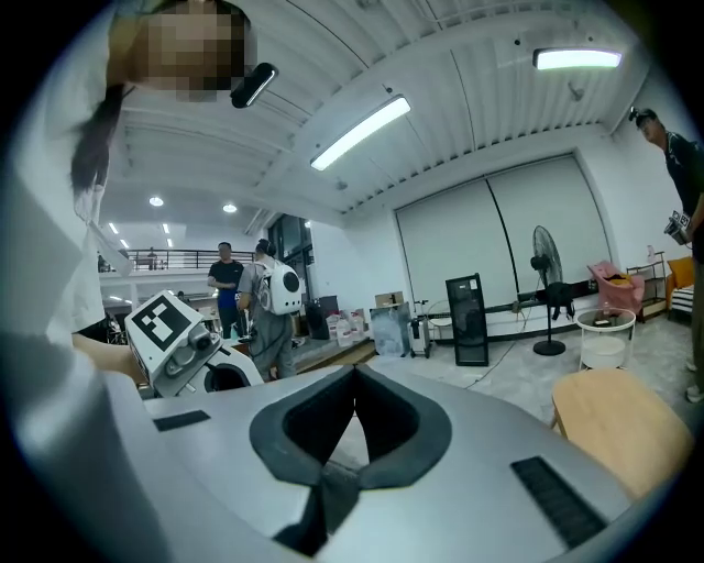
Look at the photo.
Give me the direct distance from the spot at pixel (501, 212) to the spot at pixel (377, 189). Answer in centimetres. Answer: It's about 226.8 centimetres.
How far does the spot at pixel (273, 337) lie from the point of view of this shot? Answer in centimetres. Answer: 139.7 centimetres, roughly.
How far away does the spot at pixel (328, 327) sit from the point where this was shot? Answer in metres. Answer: About 3.250 metres from the camera.
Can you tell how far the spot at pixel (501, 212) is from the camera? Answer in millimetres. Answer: The depth is 2046 millimetres.
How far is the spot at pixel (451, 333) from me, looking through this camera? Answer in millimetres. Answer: Approximately 2463 millimetres.
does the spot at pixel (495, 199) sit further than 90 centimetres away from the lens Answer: yes
